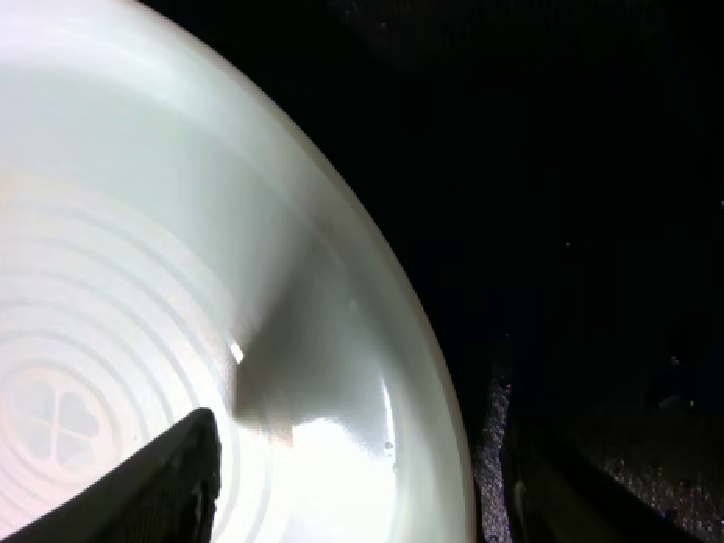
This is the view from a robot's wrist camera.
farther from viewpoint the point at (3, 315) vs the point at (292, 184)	the point at (3, 315)
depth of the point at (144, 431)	0.111 meters
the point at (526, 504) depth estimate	0.073 meters
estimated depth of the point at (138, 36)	0.090 meters
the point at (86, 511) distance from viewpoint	0.066 meters
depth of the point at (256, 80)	0.090 meters
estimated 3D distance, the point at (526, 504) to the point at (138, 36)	0.101 meters
